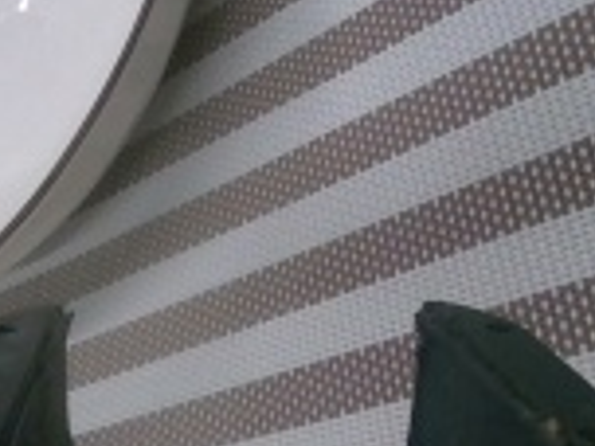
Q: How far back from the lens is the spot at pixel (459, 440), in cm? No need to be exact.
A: Approximately 9cm
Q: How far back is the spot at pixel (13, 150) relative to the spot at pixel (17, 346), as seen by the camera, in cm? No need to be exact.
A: Approximately 16cm
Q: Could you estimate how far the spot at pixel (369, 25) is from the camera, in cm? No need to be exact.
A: Approximately 18cm
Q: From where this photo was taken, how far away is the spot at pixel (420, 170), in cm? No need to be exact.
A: Approximately 17cm
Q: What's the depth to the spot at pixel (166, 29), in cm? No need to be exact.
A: Approximately 18cm
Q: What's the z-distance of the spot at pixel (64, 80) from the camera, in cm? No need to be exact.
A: Approximately 24cm
